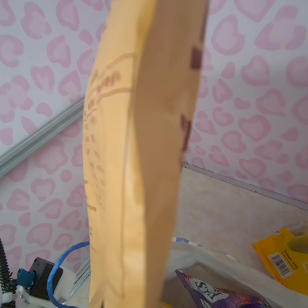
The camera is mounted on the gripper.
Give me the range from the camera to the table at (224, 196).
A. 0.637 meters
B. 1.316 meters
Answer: A
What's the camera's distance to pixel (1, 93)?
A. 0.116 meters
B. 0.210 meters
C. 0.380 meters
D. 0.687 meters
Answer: C
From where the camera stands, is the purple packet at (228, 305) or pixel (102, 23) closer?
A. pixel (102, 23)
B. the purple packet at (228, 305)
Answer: B
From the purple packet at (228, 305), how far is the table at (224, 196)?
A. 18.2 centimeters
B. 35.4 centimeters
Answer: B
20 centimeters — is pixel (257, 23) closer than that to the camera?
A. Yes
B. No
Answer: B
